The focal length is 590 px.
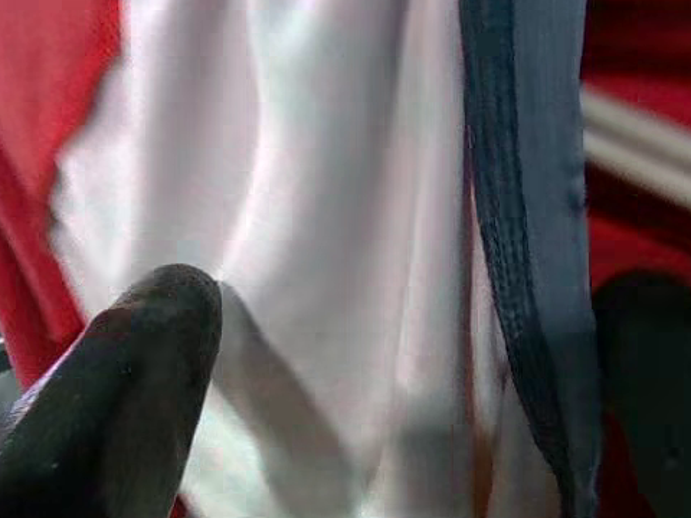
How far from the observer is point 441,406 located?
0.096 metres

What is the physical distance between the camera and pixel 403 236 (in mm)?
94

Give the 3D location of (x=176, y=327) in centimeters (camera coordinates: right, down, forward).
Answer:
(-2.4, 0.9, 8.3)

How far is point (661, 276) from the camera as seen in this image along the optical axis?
0.090 meters

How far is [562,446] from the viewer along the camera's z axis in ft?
0.306

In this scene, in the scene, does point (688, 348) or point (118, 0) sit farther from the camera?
point (118, 0)

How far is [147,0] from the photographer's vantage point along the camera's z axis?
10.0cm

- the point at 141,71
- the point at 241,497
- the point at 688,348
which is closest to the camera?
the point at 688,348

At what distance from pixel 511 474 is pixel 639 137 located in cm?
5.9

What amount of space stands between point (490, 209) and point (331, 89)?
0.030 m

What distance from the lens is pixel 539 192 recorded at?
8.1 cm

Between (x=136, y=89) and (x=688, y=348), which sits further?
(x=136, y=89)

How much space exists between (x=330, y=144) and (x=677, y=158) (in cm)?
5.2

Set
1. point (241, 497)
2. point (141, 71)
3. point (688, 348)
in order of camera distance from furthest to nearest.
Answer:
point (241, 497) → point (141, 71) → point (688, 348)

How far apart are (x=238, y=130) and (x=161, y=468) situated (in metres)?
0.057

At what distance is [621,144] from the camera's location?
0.087 metres

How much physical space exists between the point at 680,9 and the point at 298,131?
57 millimetres

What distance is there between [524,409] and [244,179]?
0.203ft

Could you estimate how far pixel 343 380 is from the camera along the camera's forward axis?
4.24 inches

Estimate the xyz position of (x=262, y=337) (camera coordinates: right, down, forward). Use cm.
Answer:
(-1.5, 1.4, 10.9)

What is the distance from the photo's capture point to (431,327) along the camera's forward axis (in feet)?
0.301

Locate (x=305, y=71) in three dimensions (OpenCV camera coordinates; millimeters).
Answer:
(-6, -28, 88)

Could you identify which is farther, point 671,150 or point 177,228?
point 177,228
